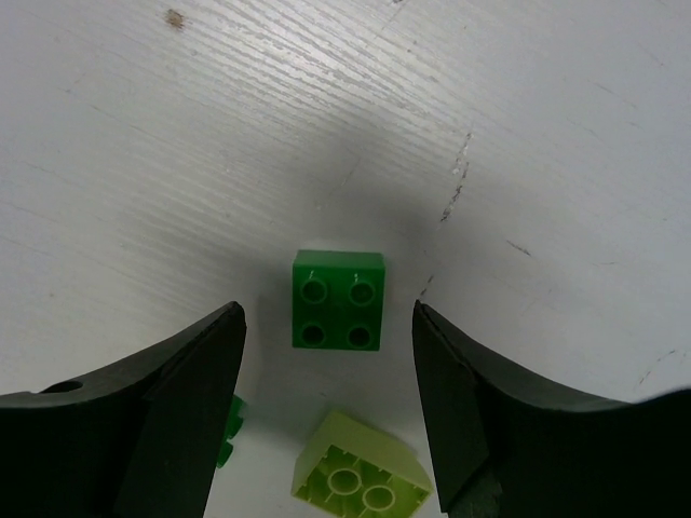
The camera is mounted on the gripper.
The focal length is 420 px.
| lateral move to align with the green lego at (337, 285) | Right: 0.003 meters |
